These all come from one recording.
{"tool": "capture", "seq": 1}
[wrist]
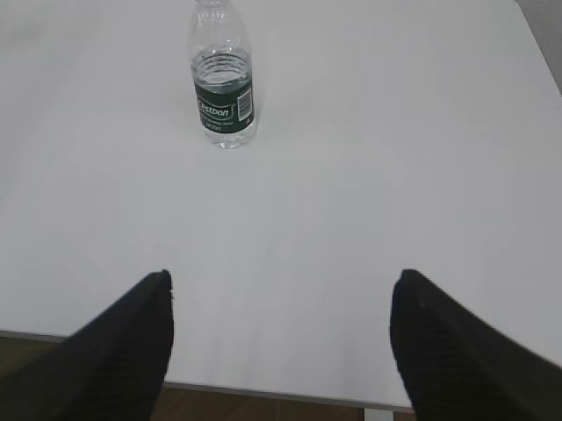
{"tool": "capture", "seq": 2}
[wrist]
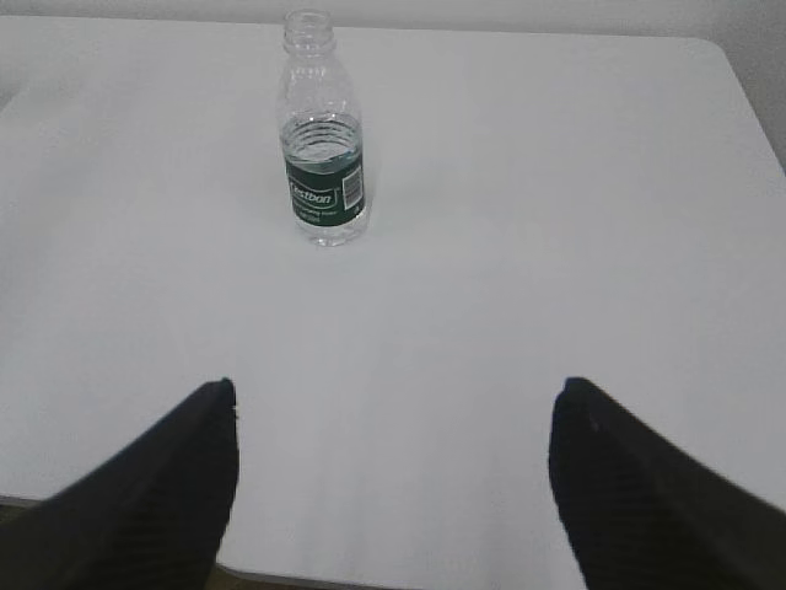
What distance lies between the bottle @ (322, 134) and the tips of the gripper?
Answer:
My estimate: 31.2cm.
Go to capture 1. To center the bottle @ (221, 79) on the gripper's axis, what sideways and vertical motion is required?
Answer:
That's 4.6cm to the left and 0.6cm up.
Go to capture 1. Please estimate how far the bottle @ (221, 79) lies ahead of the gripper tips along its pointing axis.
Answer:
30.6cm or so.
